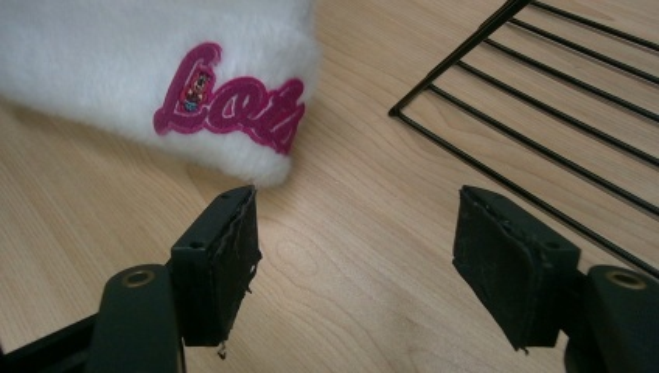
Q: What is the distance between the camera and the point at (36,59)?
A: Approx. 188 millimetres
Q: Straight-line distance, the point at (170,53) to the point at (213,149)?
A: Approx. 56 millimetres
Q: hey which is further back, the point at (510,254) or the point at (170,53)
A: The point at (170,53)
